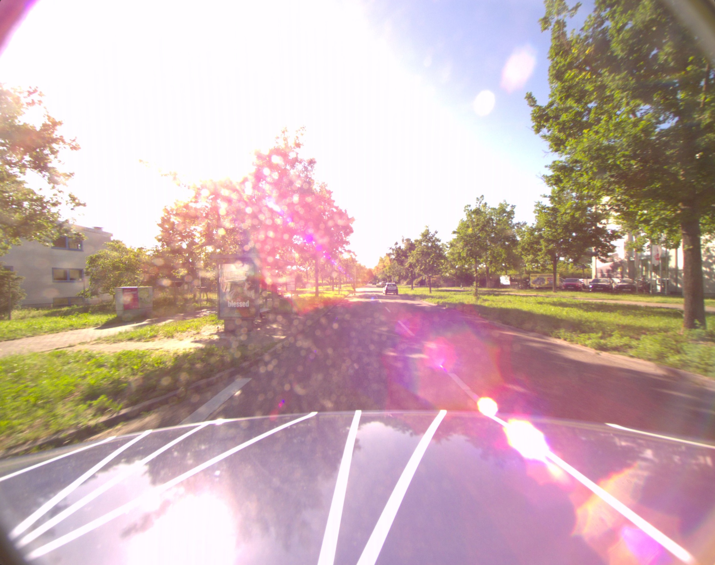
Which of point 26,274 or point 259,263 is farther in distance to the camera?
point 26,274

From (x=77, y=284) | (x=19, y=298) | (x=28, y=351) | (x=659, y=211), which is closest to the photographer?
(x=28, y=351)

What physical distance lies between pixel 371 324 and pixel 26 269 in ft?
89.8

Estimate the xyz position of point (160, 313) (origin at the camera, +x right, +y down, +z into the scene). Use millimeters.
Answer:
(-10050, 1421, 12715)

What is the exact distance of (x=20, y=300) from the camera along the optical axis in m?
11.8

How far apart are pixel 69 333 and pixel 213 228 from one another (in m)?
5.98

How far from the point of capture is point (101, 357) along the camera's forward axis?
567 centimetres

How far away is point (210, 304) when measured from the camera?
18.0 metres

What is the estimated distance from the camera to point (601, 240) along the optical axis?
22086 millimetres

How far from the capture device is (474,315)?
39.0 feet

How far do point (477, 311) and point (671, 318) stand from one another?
672cm

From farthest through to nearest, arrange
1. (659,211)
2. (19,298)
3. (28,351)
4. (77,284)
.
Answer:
1. (77,284)
2. (19,298)
3. (659,211)
4. (28,351)

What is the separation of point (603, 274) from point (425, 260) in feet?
71.5

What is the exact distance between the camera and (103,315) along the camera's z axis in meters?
12.5

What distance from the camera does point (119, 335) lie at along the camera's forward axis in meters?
7.21

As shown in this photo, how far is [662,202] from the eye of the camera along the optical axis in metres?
6.12

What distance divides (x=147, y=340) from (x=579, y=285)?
3736 centimetres

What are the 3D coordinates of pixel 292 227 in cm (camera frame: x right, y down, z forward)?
(-368, -318, 1390)

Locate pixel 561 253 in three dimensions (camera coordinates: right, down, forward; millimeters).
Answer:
(18601, -2885, 23085)

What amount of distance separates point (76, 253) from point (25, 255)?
2.95 meters

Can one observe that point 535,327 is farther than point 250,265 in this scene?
Yes

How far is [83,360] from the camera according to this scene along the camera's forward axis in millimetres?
5374

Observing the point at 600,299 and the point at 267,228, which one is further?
the point at 600,299
